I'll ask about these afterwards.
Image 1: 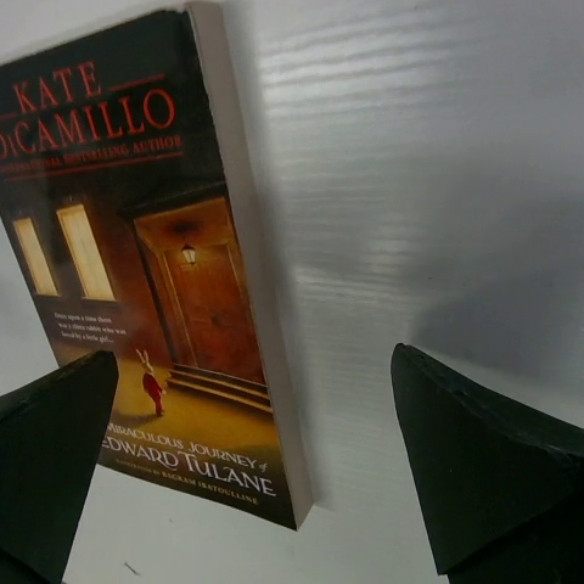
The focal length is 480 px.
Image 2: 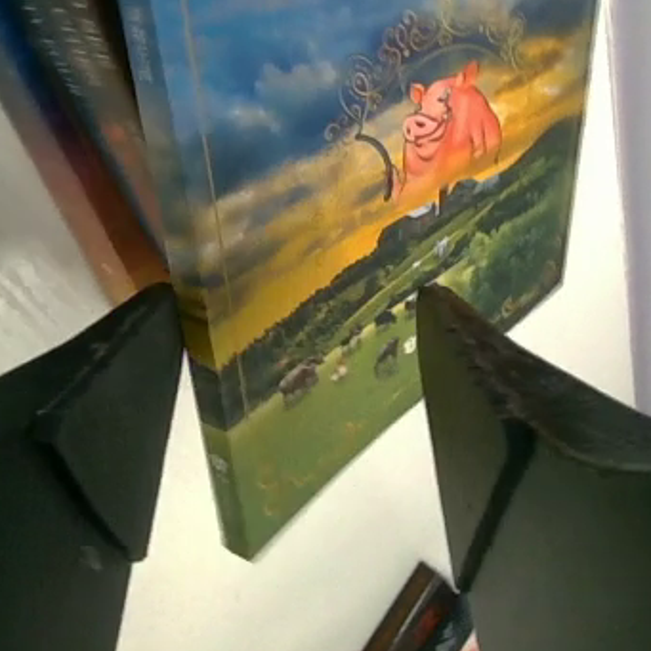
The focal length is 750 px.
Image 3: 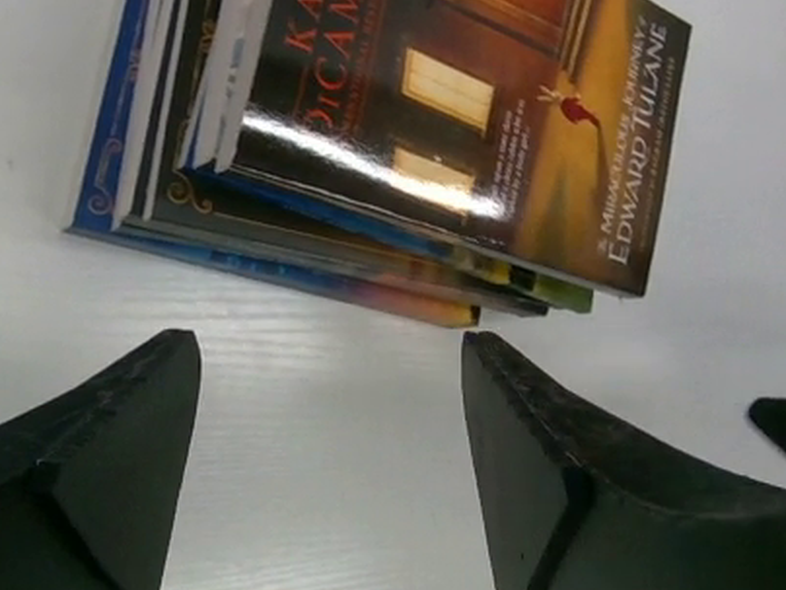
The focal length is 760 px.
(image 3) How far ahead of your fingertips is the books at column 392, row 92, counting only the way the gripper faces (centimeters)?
approximately 13.0 cm
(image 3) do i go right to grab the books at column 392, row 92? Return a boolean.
true
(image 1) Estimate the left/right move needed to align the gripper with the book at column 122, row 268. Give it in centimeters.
left by 5.1 cm
